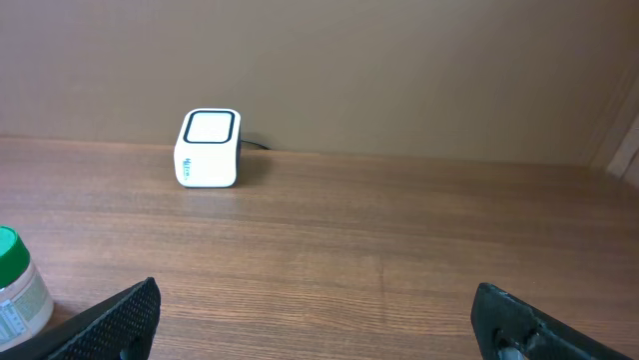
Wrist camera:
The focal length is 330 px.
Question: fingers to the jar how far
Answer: Distance from the fingertips to the jar: 26.3 centimetres.

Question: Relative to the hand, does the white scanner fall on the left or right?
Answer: Relative to the gripper, the white scanner is on the left.

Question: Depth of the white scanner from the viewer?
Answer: Judging by eye, the white scanner is 48.0 centimetres from the camera.

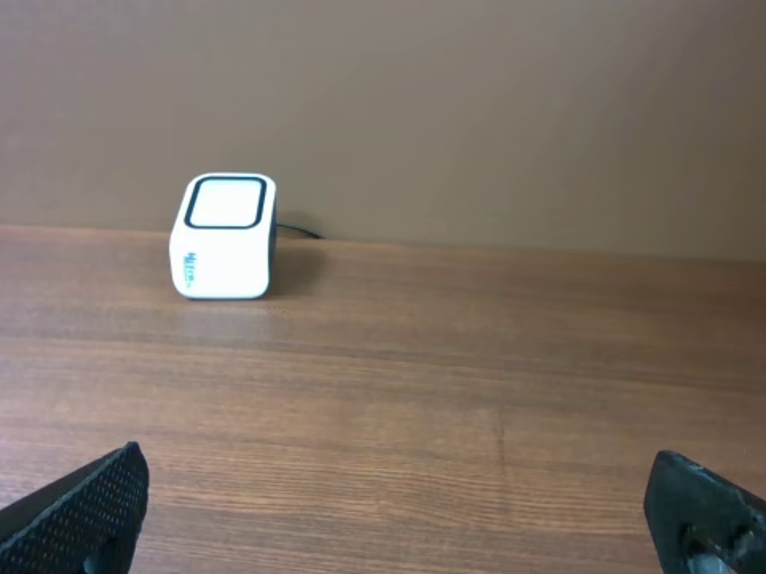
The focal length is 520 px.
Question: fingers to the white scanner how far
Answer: Distance from the fingertips to the white scanner: 42.6 centimetres.

